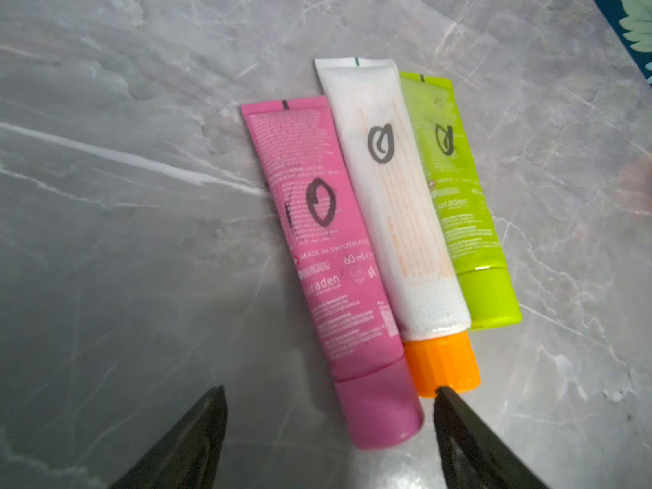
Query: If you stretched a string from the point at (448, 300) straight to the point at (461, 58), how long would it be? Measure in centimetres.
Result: 18.4 centimeters
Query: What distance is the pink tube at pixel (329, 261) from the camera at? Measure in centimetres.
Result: 10.6 centimeters
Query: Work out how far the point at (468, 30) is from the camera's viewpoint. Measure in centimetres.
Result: 21.1 centimeters
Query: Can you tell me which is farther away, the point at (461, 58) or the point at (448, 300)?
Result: The point at (461, 58)
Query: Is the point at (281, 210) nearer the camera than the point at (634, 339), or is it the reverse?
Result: The point at (281, 210)
